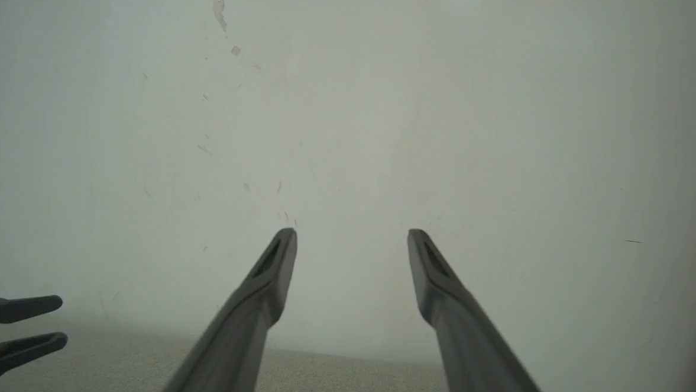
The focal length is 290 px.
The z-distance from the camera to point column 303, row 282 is 56.5 centimeters.
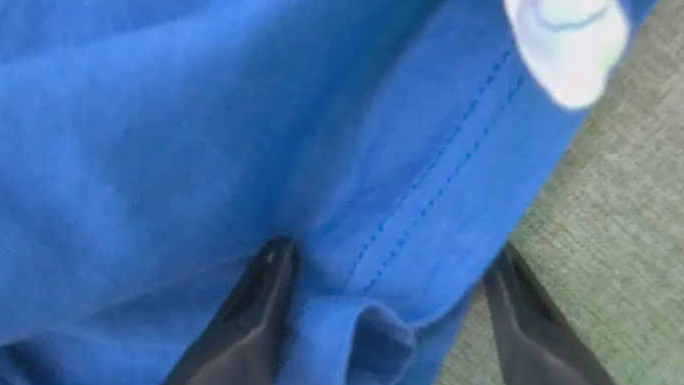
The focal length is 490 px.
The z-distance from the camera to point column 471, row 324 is 9.6 centimeters.
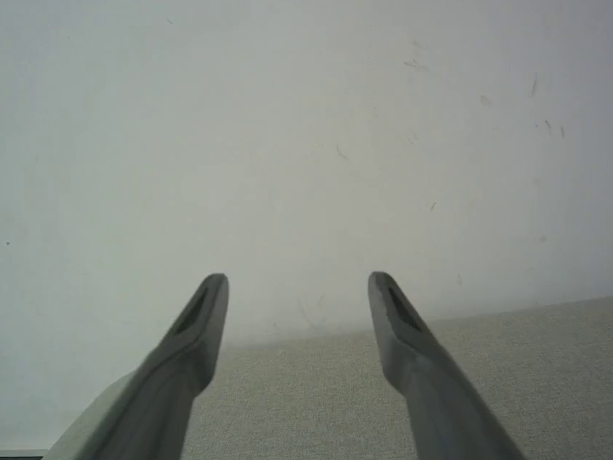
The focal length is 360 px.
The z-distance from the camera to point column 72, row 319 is 63.6 centimeters.
